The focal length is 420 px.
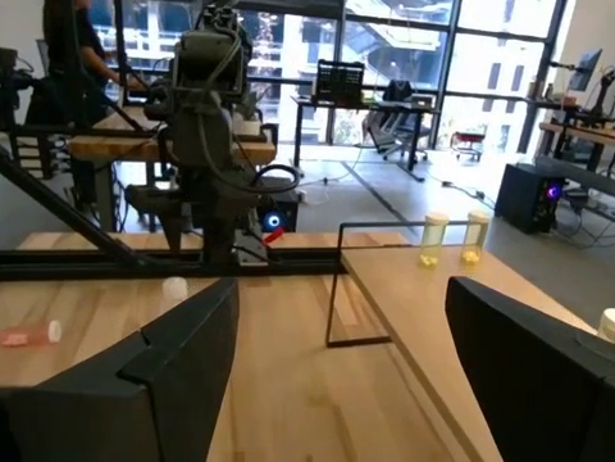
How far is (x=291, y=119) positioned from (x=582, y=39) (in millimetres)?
3089

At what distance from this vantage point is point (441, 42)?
4690 mm

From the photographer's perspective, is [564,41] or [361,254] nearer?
[361,254]

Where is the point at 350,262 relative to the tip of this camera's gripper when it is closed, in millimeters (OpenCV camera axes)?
(37, 18, 370)

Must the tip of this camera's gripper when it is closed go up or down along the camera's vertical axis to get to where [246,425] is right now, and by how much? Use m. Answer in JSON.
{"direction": "down", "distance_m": 0.184}

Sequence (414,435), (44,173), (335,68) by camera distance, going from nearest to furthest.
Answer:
1. (414,435)
2. (44,173)
3. (335,68)

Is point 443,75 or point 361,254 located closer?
point 361,254

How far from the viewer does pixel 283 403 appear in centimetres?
46.5

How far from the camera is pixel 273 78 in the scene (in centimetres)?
452.2

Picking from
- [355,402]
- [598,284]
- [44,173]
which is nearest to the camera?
[355,402]

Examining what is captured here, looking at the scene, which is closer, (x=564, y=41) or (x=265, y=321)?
(x=265, y=321)

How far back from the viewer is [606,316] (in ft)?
0.963

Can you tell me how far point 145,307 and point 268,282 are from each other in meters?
0.196

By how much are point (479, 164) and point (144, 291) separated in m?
4.978

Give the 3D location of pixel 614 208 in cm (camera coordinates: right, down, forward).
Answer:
(252.7, -18.4, 335.0)

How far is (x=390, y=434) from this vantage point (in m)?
0.435

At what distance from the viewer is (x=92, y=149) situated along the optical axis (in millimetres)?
1530

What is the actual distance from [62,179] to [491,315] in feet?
6.239

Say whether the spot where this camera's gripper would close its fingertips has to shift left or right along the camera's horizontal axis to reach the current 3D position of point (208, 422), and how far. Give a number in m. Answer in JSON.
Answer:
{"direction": "left", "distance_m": 0.032}

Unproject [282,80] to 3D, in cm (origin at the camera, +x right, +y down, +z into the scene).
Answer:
(-27.1, -163.4, 450.4)

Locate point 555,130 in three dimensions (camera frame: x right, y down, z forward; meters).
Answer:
(2.047, -0.830, 3.369)

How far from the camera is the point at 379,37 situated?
461.7 centimetres

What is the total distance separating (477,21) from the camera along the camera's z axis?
4.635 meters

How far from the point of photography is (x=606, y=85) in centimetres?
318.9

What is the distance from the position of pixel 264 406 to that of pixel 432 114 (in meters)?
4.934

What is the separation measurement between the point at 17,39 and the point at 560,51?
16.829 feet

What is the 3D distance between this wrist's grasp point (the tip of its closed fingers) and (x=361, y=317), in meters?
0.538
